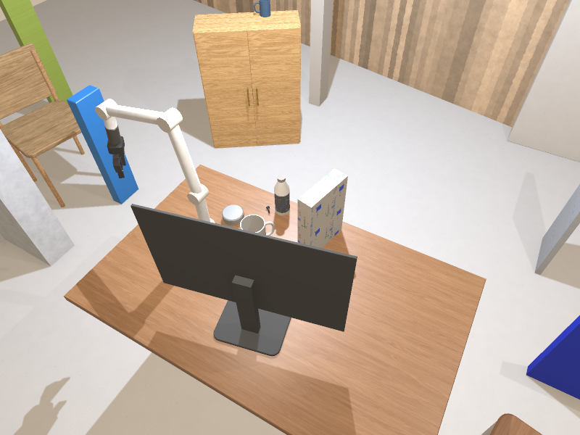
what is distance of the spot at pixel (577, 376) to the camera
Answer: 6.2 feet
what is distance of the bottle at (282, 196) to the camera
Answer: 5.3 feet
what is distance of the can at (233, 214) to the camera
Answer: 5.4 feet
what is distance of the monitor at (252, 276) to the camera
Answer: 3.8 feet
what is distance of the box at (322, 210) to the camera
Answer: 4.6 feet
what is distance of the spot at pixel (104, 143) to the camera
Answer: 8.3 feet
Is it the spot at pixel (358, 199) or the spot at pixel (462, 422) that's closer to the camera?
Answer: The spot at pixel (462, 422)
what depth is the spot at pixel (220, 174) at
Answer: 6.1 feet
